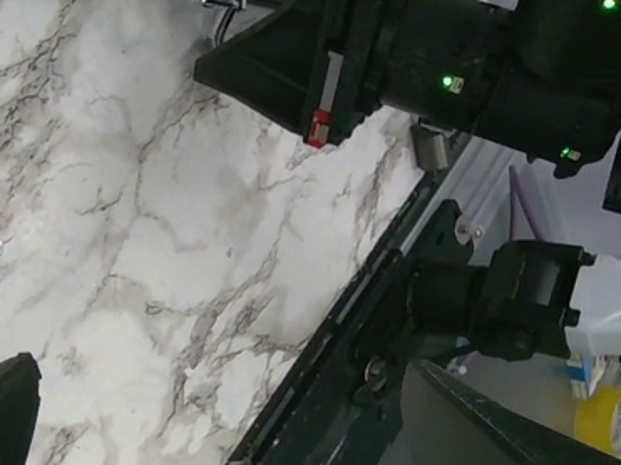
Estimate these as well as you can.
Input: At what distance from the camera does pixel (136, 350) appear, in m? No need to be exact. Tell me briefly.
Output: From the lens, pixel (136, 350) is about 0.38 m away.
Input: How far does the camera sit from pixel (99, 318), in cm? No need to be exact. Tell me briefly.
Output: The camera is separated from pixel (99, 318) by 36 cm.
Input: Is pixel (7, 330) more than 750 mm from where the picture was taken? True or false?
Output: false
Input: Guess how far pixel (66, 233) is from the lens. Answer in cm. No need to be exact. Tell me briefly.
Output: Pixel (66, 233) has a depth from the camera of 34 cm.
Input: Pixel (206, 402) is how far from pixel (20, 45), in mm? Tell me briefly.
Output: distance from pixel (20, 45) to pixel (206, 402) is roughly 240 mm
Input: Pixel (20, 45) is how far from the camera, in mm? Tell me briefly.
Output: Looking through the camera, pixel (20, 45) is about 324 mm away.
